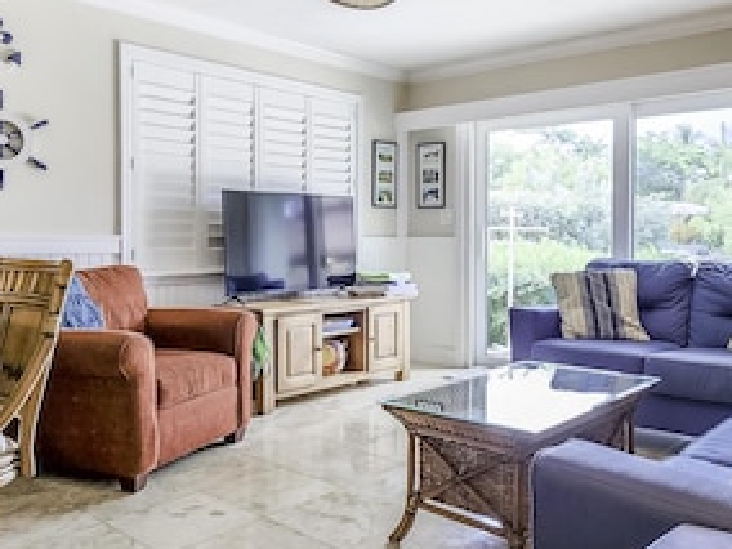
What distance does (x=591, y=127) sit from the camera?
5.22 meters

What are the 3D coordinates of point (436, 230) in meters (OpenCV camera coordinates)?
(0.59, -0.36, 6.03)

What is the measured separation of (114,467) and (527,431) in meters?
1.78

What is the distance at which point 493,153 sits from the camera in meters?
5.82

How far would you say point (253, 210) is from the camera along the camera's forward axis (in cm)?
463

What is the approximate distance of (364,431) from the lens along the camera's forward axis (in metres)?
3.89

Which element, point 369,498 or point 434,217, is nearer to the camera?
point 369,498

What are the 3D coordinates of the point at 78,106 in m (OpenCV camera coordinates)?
(-1.59, -0.92, 4.08)

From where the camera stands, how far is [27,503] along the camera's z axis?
9.46 ft

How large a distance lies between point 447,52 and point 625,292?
2372 mm

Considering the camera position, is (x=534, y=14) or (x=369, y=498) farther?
(x=534, y=14)

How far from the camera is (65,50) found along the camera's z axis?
4.02m

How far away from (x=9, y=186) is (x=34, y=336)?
252cm

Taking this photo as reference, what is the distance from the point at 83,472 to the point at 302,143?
9.52 ft

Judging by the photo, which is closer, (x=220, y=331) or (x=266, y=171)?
(x=220, y=331)

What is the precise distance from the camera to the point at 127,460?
2.97 meters

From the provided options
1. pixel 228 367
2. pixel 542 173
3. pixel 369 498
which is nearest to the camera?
pixel 369 498

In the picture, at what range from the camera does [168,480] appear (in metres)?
3.15

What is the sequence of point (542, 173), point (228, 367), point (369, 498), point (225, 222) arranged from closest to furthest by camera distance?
point (369, 498)
point (228, 367)
point (225, 222)
point (542, 173)

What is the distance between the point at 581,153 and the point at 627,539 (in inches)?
170

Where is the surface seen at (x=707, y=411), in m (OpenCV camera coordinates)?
(1.63, 0.66, 3.42)

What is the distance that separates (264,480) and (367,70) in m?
3.70

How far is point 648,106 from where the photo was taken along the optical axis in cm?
485
